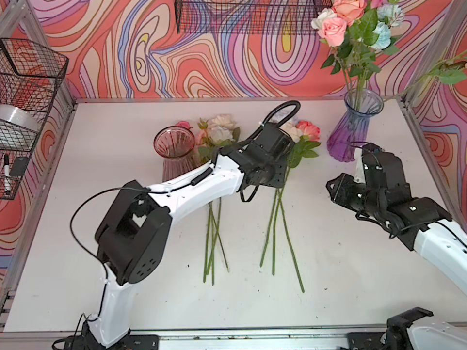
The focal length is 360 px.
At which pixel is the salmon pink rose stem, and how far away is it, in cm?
(349, 6), 77.9 cm
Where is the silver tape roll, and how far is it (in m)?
(6, 117), 0.747 m
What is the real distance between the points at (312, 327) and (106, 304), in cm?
47.6
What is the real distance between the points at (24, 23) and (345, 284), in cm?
109.4
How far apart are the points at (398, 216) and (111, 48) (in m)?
0.929
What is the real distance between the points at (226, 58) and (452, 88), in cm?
68.7
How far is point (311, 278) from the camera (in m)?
0.860
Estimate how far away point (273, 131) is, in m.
0.702
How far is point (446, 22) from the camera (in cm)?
104.1
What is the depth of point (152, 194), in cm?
52.4
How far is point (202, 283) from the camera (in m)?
0.848
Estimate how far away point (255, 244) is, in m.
0.911
